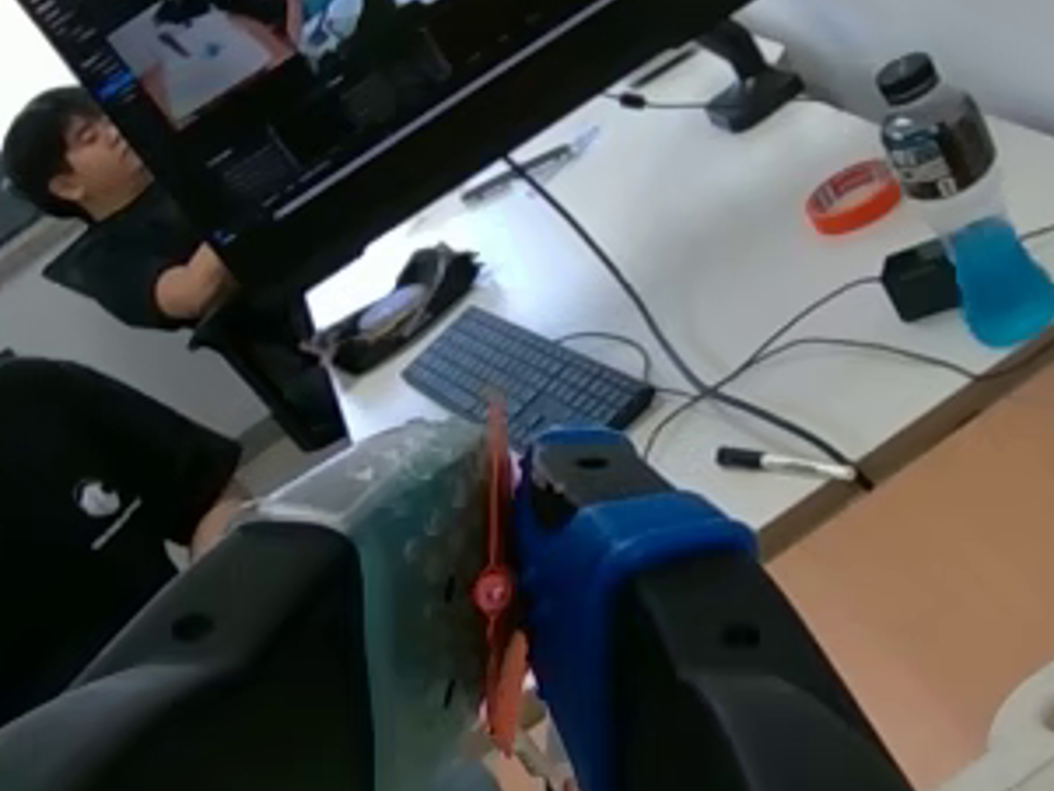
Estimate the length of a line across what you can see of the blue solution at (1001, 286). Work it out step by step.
True span ≈ 9.5 cm
Opposite edges: (970, 224), (1026, 337)
Span in the image = √((1026 − 970)² + (337 − 224)²) = 126 px
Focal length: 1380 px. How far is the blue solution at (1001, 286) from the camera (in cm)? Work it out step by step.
Depth = focal length × true span / span in the image = 1380 × 9.5 / 126 = 104.0 cm
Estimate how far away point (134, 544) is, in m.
1.380
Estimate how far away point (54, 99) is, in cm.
262.0
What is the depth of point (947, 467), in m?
0.950
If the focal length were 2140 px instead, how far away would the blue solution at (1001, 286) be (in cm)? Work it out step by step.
Depth = focal length × true span / span in the image = 2140 × 9.5 / 126 = 161.3 cm
